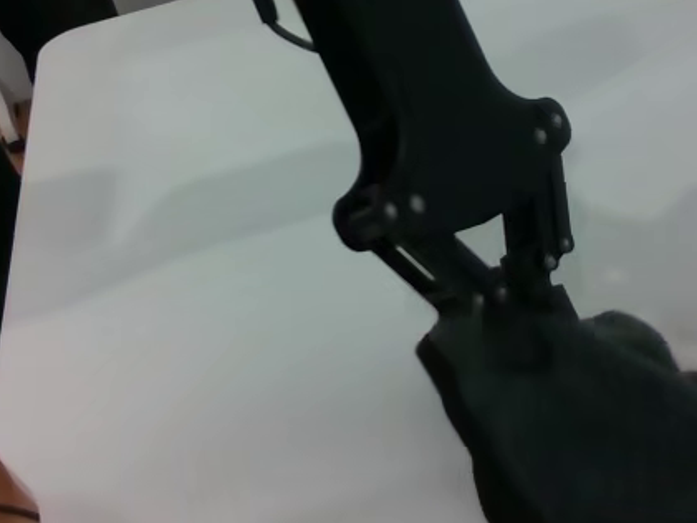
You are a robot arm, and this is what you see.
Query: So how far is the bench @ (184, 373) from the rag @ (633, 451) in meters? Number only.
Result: 0.190
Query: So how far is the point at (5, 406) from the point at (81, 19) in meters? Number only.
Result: 1.154
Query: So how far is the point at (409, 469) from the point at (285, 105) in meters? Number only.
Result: 0.272
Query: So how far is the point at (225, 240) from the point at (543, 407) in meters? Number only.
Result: 0.209
